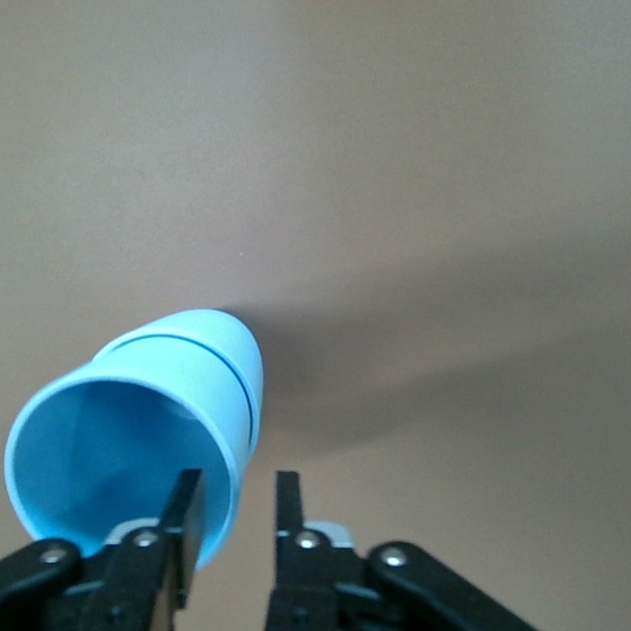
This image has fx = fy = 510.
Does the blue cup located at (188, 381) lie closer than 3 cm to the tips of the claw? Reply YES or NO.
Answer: NO.
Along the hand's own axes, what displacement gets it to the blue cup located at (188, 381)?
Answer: 1.8 cm to the left / 3.8 cm up / 0.9 cm forward.
